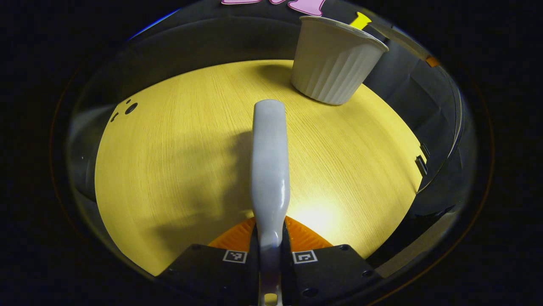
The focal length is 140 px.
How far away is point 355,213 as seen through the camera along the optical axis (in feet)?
0.605

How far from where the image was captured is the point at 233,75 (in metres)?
0.322

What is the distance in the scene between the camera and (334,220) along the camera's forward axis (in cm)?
17.6

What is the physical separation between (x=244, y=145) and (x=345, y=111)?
11.23 inches

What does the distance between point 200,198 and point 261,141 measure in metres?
0.130

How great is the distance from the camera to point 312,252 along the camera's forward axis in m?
0.067

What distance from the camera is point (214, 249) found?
67 millimetres

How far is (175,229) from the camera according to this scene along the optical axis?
13.3 cm

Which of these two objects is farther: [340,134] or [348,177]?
[340,134]

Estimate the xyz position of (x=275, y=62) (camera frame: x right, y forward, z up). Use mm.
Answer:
(19, 409, 408)

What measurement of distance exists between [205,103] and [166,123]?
98mm

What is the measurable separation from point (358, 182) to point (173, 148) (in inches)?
13.57

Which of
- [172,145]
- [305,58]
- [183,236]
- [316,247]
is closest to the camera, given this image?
[316,247]

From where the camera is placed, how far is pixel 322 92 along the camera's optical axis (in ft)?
0.916

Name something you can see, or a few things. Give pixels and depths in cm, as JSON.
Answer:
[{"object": "broom", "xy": [270, 170], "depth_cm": 11.4}]

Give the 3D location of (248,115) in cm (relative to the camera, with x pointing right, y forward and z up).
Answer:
(-4.3, 24.9, 8.7)

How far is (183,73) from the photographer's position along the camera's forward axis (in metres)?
0.310

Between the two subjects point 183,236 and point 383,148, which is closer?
point 183,236
